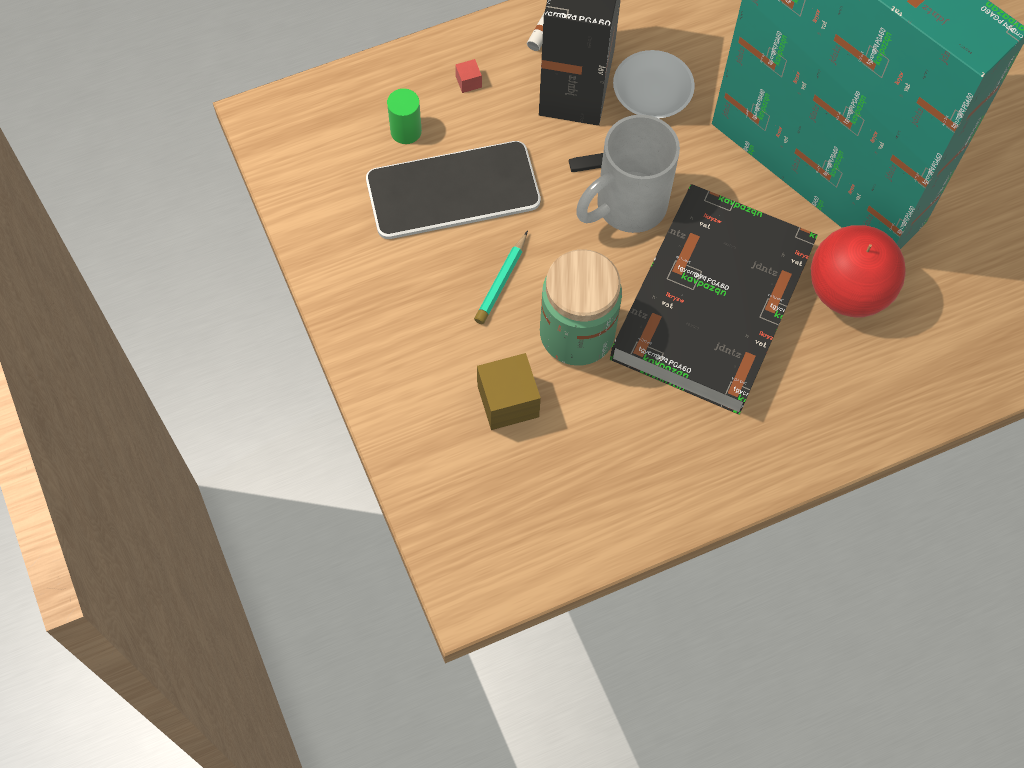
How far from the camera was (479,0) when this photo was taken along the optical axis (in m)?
2.66

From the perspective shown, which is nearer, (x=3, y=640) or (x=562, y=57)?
(x=562, y=57)

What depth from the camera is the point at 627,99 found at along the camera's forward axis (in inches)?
57.18

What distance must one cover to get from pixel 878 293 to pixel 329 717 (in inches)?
46.24

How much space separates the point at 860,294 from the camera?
1310 mm

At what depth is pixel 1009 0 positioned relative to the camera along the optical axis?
1512 mm

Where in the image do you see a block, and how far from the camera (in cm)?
[508, 391], 128.7 cm

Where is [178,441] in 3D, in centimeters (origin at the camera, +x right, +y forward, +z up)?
(-52.1, 232.2, -9.0)

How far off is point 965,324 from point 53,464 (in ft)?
2.79

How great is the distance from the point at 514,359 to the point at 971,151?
509 mm

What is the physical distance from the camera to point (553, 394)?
4.380 feet

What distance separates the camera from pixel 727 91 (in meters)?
1.39

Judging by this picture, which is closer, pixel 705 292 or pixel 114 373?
pixel 705 292

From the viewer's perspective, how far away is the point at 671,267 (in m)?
1.35

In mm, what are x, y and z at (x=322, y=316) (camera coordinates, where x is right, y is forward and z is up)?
(-174, 1363, 62)

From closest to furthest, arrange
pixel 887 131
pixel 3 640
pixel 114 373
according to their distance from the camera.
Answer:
pixel 887 131 < pixel 114 373 < pixel 3 640

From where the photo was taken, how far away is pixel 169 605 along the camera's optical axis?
121.2cm

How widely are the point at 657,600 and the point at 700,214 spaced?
0.98 m

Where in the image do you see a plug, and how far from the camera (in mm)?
(586,162), 1424 mm
